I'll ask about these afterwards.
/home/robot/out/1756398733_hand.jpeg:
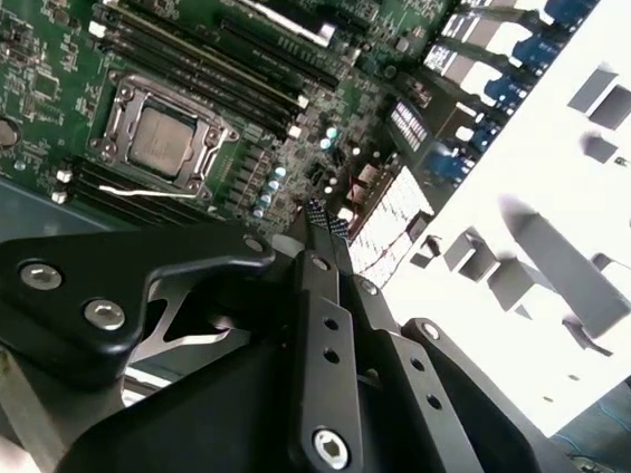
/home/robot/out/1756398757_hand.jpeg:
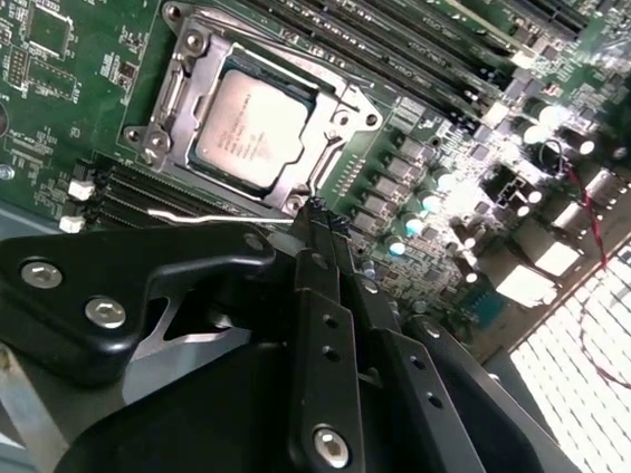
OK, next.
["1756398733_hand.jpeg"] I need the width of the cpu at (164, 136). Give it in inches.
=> Probably around 1.6 in.
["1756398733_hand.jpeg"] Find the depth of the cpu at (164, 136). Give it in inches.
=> It's about 13.1 in away.
